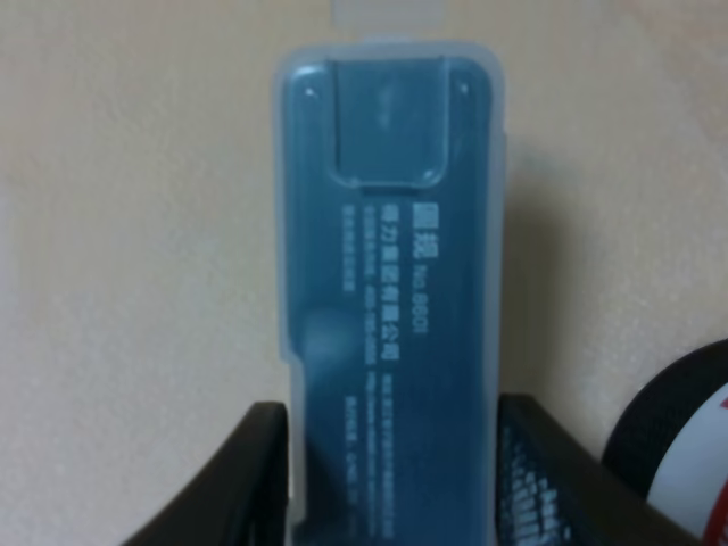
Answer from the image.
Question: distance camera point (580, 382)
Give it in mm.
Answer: 156

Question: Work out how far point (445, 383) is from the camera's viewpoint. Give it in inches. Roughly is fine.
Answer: 4

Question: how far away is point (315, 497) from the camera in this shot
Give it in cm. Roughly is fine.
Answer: 11

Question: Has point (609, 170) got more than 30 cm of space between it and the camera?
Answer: no

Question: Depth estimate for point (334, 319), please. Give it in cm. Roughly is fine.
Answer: 10

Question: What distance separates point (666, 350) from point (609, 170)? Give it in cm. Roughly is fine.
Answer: 4

